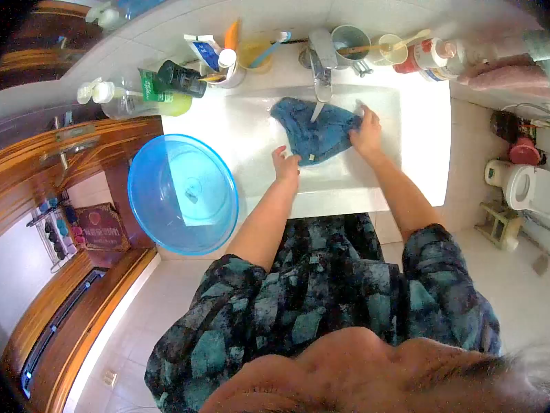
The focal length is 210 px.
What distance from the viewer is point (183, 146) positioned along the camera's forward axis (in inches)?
20.28

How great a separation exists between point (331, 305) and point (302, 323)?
0.048 m

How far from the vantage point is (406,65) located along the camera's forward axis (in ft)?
1.059

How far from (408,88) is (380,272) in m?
0.467

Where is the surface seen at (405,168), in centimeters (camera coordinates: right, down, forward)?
(35.1, -10.4, 48.7)

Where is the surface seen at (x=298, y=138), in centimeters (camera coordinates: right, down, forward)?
(6.7, -20.2, 60.3)

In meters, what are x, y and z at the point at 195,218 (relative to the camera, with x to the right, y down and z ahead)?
(-0.237, 0.036, 0.598)

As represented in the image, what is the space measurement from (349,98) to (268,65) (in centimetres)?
26.0

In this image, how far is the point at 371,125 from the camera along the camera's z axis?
0.447 metres

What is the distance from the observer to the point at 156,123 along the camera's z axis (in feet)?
1.631

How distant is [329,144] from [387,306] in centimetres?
50.1

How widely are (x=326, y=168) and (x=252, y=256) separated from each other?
0.366 metres

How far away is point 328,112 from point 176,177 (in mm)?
469

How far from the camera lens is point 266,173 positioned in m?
0.599

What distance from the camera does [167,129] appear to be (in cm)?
50.4

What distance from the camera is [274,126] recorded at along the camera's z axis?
582 mm

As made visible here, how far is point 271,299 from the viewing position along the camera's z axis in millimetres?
238

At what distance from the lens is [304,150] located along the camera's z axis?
24.27 inches
